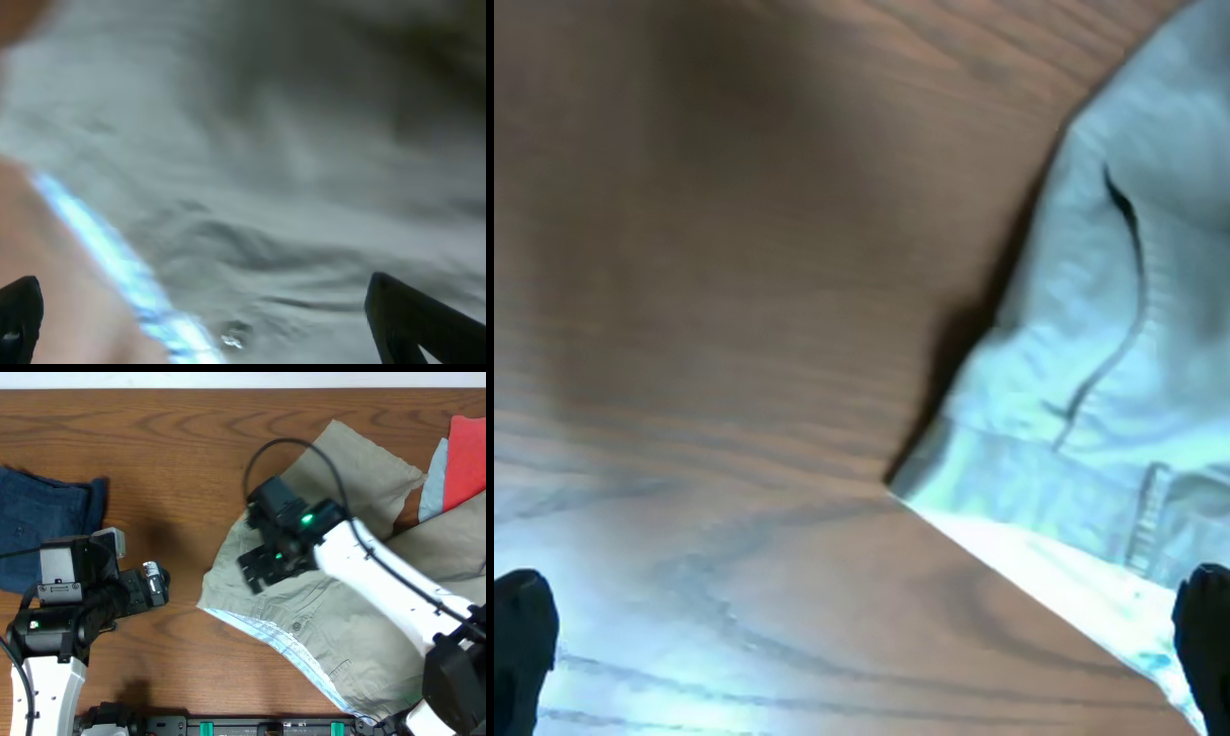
Question: How far is the blurred fabric @ 286,183 from the end effector fingertips? Reply in plain English.
Answer: Straight-line range from the fingertips to the blurred fabric @ 286,183: 10.5 cm.

